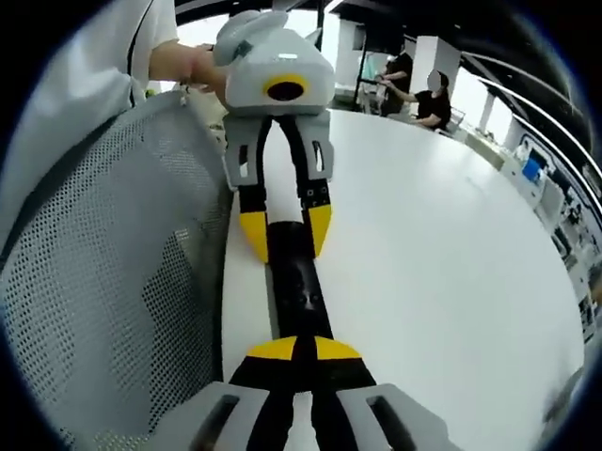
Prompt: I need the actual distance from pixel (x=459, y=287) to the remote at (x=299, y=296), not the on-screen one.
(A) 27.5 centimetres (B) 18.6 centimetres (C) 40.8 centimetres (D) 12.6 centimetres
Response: (B)

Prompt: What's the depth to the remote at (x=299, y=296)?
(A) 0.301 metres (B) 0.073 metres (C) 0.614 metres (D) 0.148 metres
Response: (D)

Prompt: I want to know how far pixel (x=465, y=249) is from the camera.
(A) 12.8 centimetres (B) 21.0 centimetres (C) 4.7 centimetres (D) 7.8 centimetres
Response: (B)

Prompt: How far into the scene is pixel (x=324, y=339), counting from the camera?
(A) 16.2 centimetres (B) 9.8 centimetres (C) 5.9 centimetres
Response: (B)

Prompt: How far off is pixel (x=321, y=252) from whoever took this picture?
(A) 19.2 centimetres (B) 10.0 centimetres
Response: (A)

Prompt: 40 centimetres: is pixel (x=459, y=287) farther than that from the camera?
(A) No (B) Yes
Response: (A)

